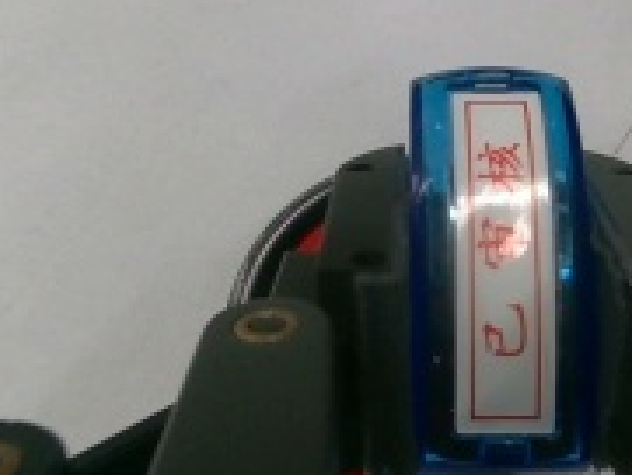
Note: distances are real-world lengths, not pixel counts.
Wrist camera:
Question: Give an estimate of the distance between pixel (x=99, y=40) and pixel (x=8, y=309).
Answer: 60 mm

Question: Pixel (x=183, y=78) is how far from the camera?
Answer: 167 mm

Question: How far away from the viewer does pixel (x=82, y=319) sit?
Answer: 152 mm

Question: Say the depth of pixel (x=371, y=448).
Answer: 91 mm

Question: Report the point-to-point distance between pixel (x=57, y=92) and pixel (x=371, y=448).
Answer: 113 mm

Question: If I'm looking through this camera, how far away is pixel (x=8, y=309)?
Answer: 155 mm

